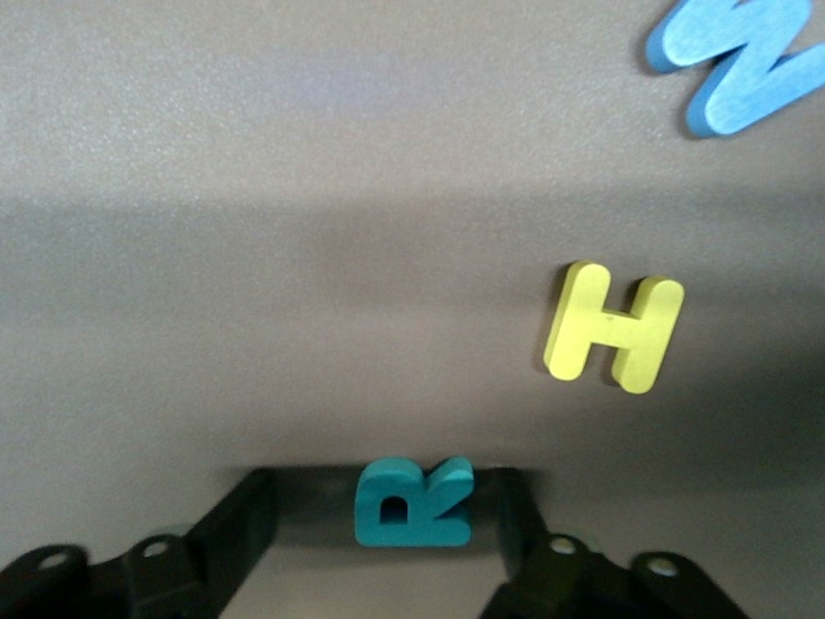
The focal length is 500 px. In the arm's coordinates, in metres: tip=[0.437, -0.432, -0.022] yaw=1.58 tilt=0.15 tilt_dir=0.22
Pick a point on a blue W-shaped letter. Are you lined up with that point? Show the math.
Blue W-shaped letter: at (754, 80)
Where the gripper would land: (385, 504)
Error right in the picture ≈ 0.091 m
Error up in the picture ≈ 0.123 m
Picture right, in the arm's axes = (cos(yaw), sin(yaw)) = (cos(1.58), sin(1.58)) = (-0.009, 1.000)
Picture up, in the arm's axes = (-sin(yaw), cos(yaw)) = (-1.000, -0.009)
Move = error right · picture right + error up · picture up = 0.091 · (-0.009, 1.000) + 0.123 · (-1.000, -0.009) = (-0.124, 0.090) m
Goal = tip + move = (0.437, -0.432) + (-0.124, 0.090) = (0.313, -0.342) m
Length of the move = √((-0.124)² + 0.090²) = 0.153 m
Lined up (within 0.02 m)? 0.153 ≥ 0.02, so no
